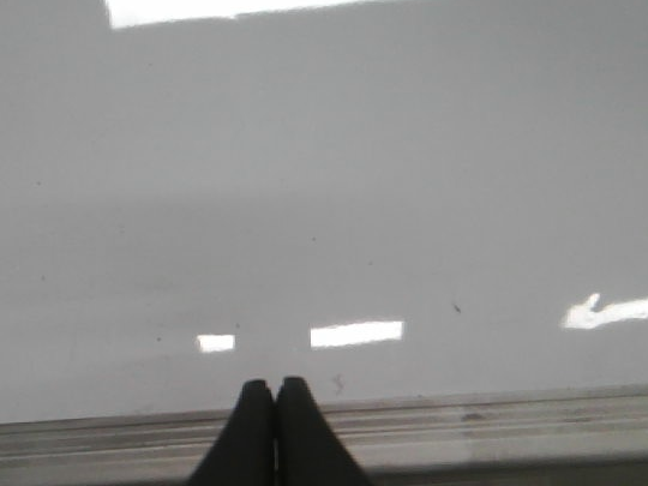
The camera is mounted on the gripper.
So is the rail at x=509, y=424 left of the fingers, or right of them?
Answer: Looks like right.
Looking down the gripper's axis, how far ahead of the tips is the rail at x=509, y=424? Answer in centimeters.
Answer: Still 4.5 centimeters.
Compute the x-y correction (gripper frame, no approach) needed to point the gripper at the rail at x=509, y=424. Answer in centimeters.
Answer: Move the gripper 6.9 centimeters to the right and 3.4 centimeters down.
